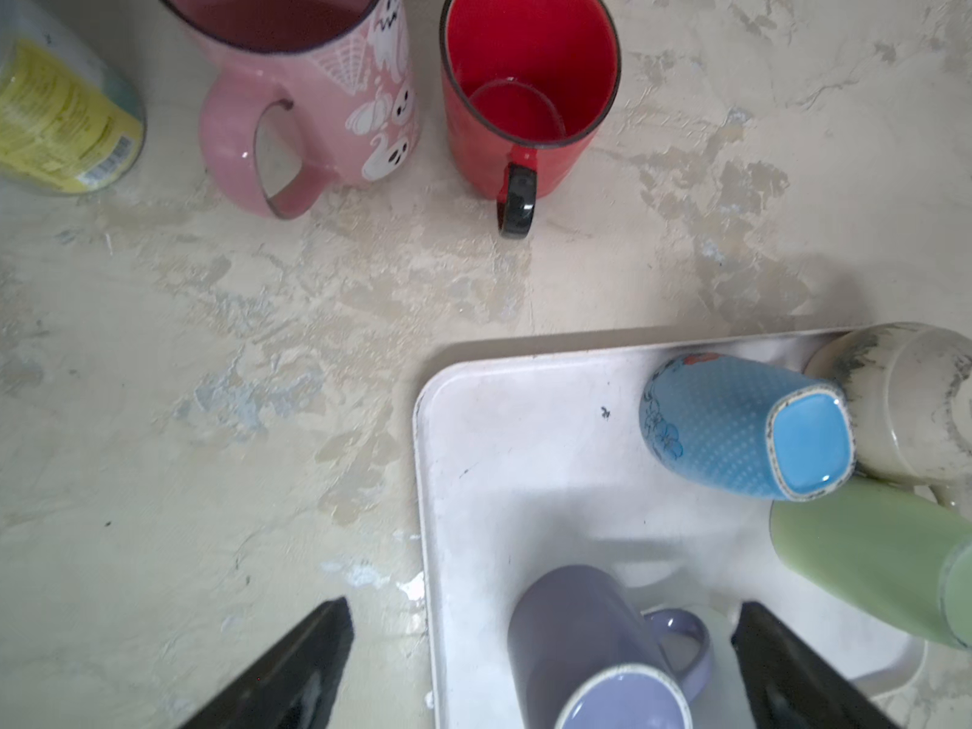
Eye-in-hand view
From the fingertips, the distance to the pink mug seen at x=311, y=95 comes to 19 cm.
